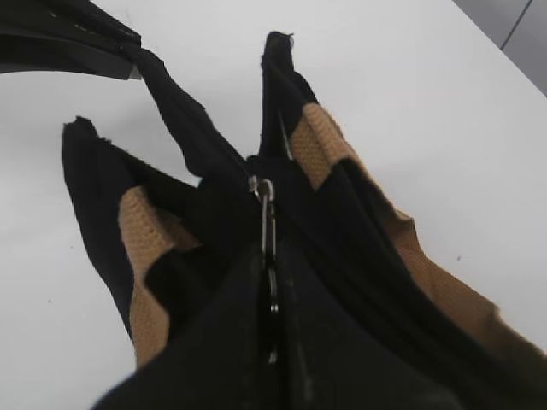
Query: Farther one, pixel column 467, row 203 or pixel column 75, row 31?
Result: pixel column 467, row 203
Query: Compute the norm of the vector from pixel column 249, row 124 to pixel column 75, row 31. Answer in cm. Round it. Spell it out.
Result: twenty centimetres
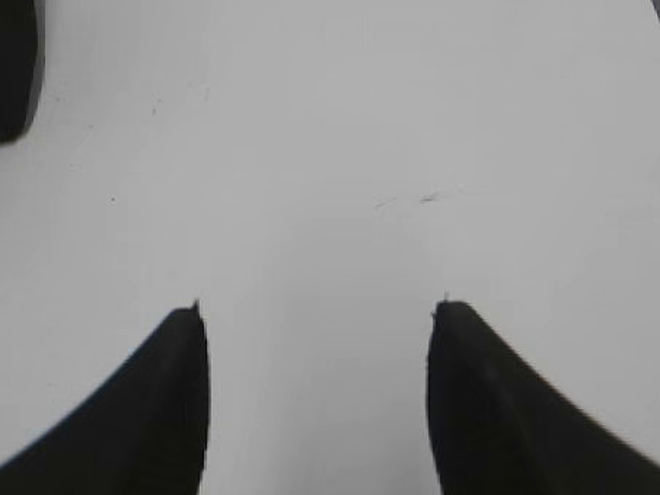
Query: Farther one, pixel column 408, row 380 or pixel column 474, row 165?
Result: pixel column 474, row 165
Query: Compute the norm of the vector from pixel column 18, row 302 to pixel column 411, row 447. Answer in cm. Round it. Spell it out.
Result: twenty-one centimetres
